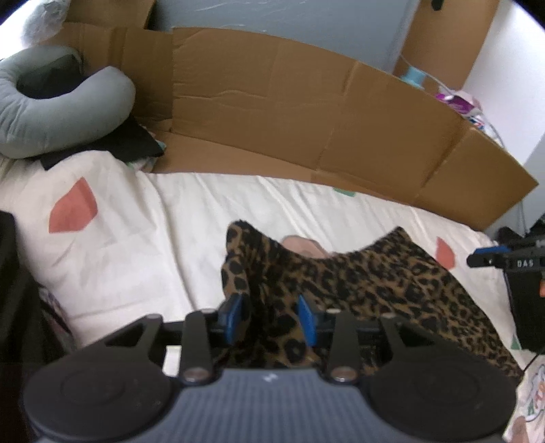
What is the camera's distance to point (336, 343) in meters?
0.075

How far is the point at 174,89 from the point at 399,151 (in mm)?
420

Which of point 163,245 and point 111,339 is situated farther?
point 163,245

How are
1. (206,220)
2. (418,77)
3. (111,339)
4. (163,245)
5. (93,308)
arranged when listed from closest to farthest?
(111,339)
(93,308)
(163,245)
(206,220)
(418,77)

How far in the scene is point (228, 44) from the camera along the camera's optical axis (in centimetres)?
30.7

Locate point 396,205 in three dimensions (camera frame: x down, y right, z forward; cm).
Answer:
(-6.0, 23.3, 42.6)

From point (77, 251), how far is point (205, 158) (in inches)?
10.57

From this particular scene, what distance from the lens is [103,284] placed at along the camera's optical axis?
220 millimetres

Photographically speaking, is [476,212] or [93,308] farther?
[476,212]

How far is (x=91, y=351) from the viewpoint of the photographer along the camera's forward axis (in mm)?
60

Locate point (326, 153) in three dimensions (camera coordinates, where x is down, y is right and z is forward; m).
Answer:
(-0.154, 0.103, 0.439)

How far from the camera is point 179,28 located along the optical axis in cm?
28.0

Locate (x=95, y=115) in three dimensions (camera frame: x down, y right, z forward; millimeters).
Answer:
(-168, -239, 255)

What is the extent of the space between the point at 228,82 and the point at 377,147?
0.282 metres

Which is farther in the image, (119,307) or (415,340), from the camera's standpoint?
(119,307)

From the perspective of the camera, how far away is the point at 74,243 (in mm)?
219

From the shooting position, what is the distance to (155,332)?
81 millimetres

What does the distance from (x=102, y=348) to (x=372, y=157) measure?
47.3 centimetres

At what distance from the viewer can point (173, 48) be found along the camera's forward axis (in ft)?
1.008

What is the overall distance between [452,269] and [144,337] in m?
0.465

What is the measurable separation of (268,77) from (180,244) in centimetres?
29.2

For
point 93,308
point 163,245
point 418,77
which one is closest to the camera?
point 93,308

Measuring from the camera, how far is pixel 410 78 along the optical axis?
1.195 feet
